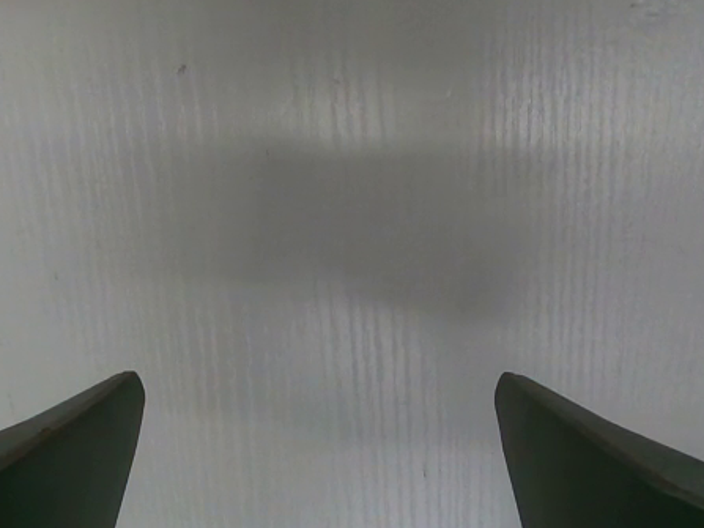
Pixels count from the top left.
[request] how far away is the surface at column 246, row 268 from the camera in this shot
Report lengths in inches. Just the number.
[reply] 8.0
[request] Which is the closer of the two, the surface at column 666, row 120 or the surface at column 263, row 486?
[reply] surface at column 666, row 120
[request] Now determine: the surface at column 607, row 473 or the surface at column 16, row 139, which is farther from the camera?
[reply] surface at column 16, row 139
